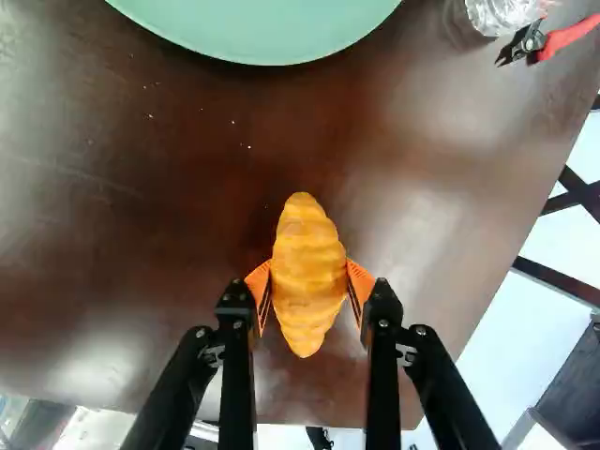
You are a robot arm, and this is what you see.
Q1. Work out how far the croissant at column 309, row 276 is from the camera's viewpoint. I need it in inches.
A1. 6.4 in.

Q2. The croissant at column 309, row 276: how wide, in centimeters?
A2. 5.7 cm.

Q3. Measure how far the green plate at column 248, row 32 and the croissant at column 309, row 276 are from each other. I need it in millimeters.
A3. 169 mm.

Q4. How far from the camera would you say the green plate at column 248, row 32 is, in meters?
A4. 0.145 m.

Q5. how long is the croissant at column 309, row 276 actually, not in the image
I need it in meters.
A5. 0.138 m.

